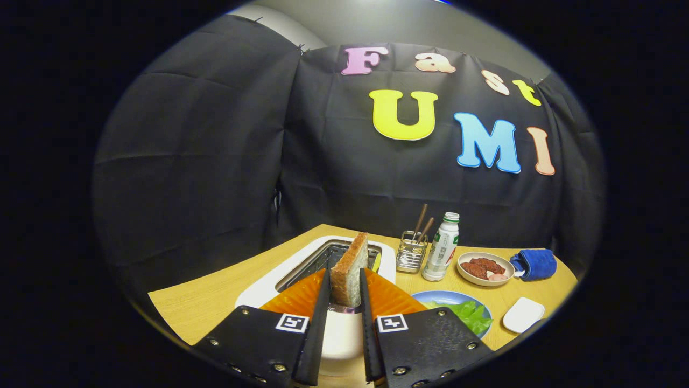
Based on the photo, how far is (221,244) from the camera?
1.915 feet

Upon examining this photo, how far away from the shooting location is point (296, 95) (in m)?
0.802

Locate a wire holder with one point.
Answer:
(412, 256)

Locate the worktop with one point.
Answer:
[215,302]

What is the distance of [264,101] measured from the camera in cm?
66.0

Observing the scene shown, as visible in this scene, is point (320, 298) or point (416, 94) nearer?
point (320, 298)

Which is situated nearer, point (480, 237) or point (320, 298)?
point (320, 298)

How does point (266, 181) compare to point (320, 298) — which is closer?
point (320, 298)

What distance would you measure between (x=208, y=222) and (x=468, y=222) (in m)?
1.099

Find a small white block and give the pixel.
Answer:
(523, 314)

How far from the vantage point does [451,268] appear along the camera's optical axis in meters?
0.401

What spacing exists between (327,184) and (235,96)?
669mm

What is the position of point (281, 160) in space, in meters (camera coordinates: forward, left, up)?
(0.874, 0.371, 0.225)

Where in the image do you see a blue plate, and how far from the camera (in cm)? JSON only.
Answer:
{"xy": [447, 296], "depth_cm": 25.6}

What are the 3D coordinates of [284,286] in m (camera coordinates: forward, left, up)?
(0.134, 0.061, -0.098)

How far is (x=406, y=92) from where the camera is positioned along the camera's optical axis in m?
0.667

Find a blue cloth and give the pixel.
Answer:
[535,263]

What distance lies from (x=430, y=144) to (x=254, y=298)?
0.777m

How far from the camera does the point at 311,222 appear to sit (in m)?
0.841

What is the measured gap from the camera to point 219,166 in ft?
1.809

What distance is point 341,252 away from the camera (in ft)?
0.808

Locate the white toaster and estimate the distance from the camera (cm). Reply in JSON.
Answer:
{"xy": [323, 264], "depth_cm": 22.2}

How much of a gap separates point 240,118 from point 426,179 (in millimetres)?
866
